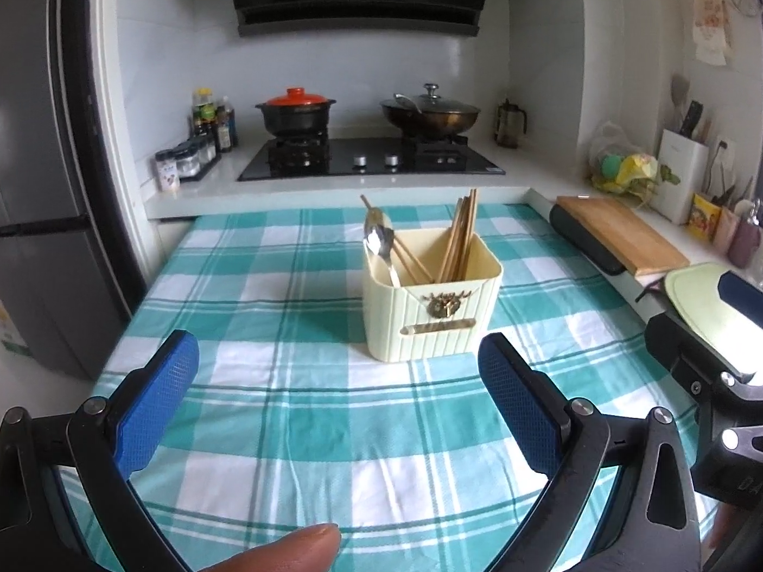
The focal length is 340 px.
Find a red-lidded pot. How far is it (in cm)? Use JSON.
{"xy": [296, 110], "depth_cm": 91.5}
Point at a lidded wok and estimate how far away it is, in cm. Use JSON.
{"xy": [428, 110], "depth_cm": 86.4}
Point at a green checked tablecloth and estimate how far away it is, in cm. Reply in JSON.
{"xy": [285, 412], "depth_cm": 34.7}
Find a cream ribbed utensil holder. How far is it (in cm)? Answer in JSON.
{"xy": [434, 313], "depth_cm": 36.7}
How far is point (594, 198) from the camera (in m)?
0.662
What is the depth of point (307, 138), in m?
1.009
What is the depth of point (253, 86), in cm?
118.0
